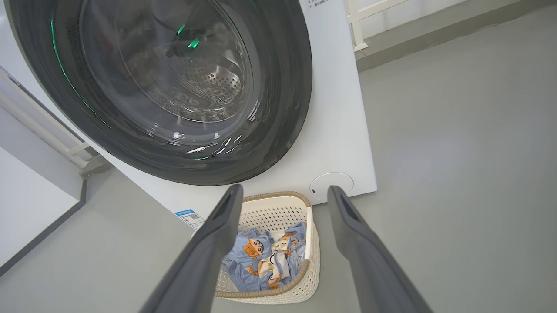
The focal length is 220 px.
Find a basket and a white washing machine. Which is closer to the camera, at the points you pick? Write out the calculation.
Basket: at (275, 210), depth ≈ 53.7 cm
White washing machine: at (203, 87), depth ≈ 42.2 cm
Depths: 42.2 < 53.7
Answer: white washing machine
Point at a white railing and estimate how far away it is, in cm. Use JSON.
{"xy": [358, 14], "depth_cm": 98.1}
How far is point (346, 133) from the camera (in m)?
0.42
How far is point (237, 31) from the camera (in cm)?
33.1
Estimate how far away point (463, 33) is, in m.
0.90
